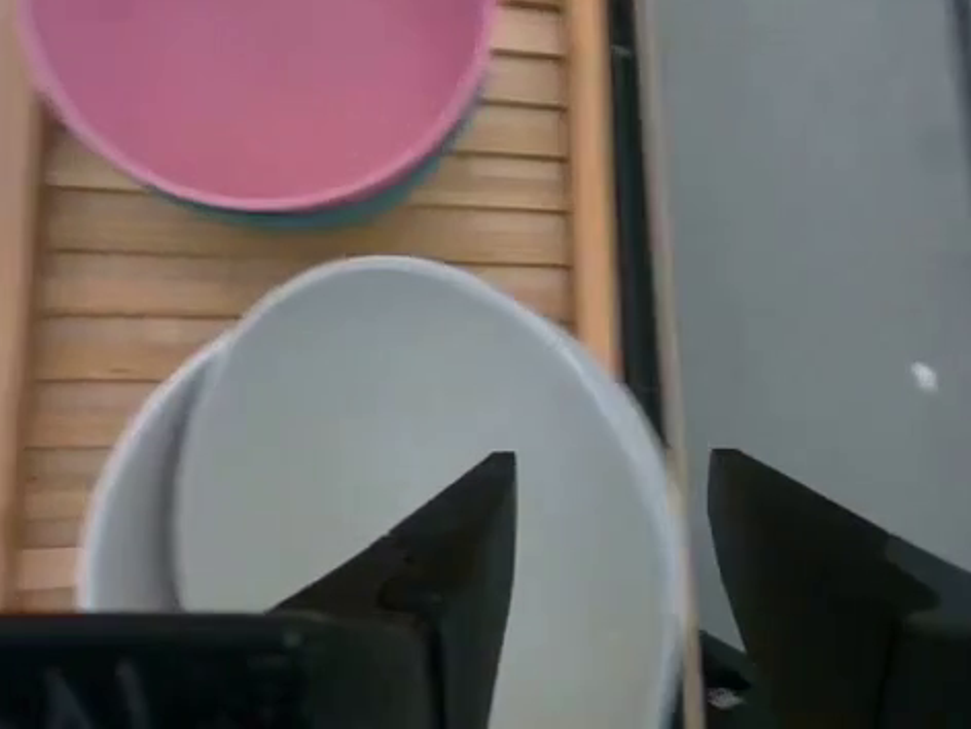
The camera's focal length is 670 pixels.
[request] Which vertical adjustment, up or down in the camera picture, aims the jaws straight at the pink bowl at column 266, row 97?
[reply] up
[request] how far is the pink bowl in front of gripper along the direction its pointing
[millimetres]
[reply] 175
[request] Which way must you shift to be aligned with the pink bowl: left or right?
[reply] left
